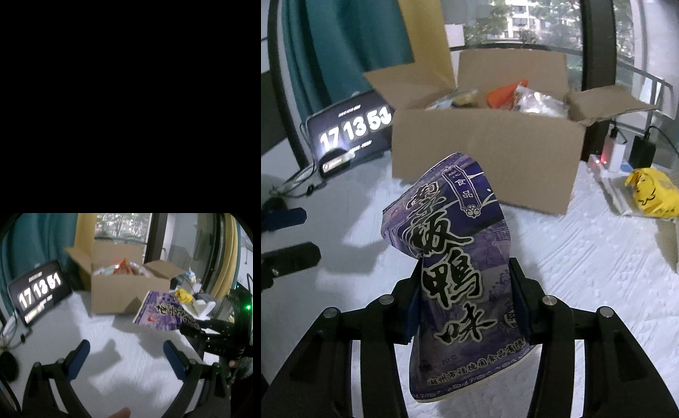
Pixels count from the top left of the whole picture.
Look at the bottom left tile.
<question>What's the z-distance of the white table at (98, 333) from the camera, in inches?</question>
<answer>10.1 inches.</answer>
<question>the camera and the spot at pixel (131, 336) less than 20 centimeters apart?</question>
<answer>No.</answer>
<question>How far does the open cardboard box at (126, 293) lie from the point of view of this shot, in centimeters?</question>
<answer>27.0 centimeters.</answer>
